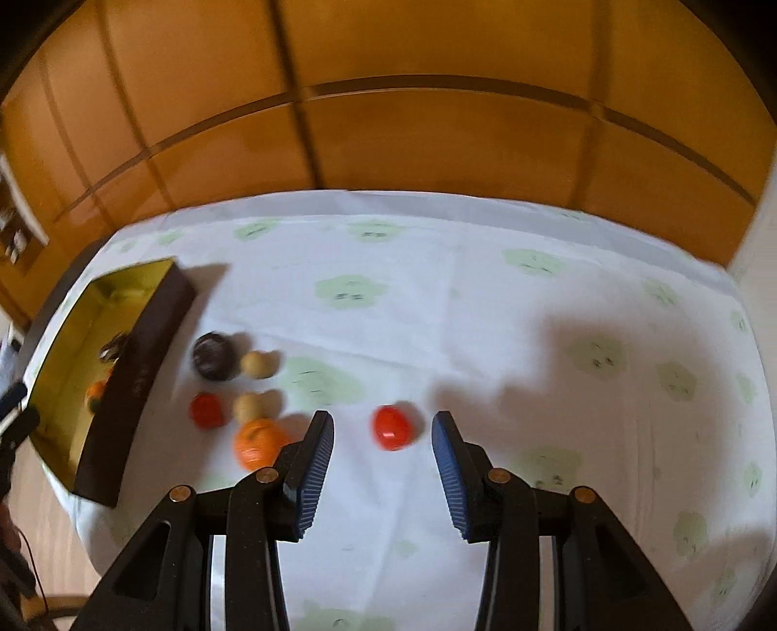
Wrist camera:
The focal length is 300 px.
Prompt: If you cropped inward from the right edge of this photo, which would be cut off first, the cherry tomato @ (392, 430) or the dark wrinkled fruit @ (214, 356)?
1: the dark wrinkled fruit
2: the cherry tomato
Response: 2

Prompt: If this photo were flipped horizontally, left to right, would the cherry tomato @ (392, 430) be on the right or left side of the dark wrinkled fruit @ (214, 356)?
1: right
2: left
Response: 2

Prompt: Say someone nudges the red fruit @ (206, 412) straight away from the middle of the picture. Would it slide left or right?
1: left
2: right
Response: 1

Prompt: If the robot turns its camera a little to the left, does the red fruit @ (206, 412) move toward the middle of the view?
1: no
2: yes
Response: 2

